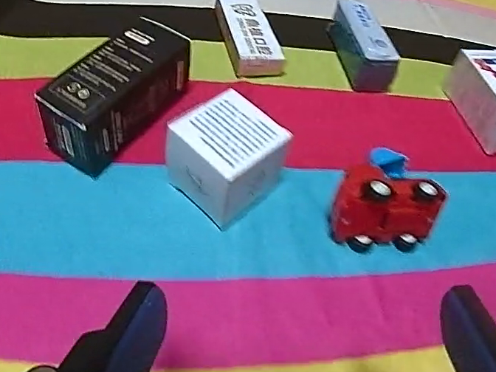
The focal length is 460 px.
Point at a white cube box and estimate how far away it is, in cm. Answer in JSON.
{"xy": [227, 153], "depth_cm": 19.1}
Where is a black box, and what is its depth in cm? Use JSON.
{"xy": [113, 95], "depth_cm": 19.8}
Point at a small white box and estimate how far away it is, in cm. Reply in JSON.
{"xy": [249, 33], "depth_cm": 28.7}
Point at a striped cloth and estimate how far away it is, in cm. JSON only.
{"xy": [1, 215], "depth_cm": 18.4}
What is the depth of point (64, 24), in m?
0.277
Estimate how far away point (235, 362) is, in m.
0.175
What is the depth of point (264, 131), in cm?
20.4
